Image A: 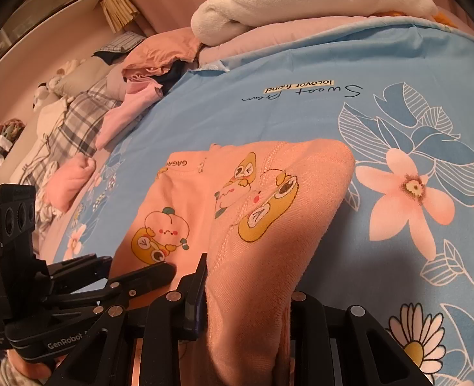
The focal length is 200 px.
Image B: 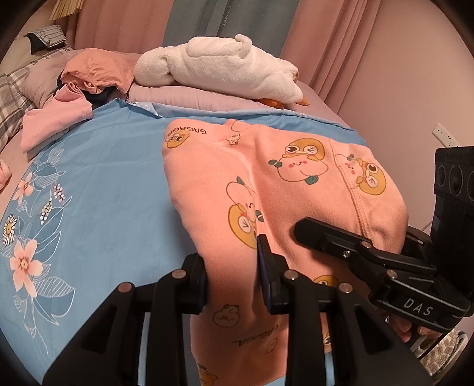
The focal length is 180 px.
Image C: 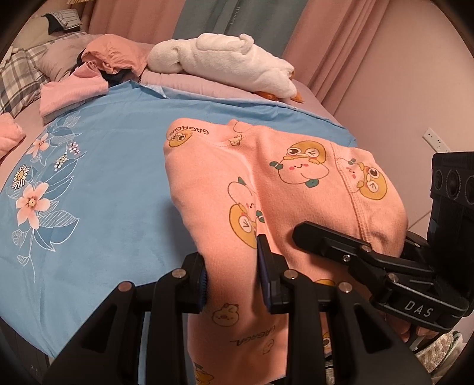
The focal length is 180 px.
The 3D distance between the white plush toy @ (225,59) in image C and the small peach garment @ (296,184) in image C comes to 58 cm.
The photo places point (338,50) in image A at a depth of 22 cm.
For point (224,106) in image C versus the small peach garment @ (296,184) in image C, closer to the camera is the small peach garment @ (296,184) in image C.
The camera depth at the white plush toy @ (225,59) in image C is 49 cm.
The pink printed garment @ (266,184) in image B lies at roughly 13 cm from the camera.
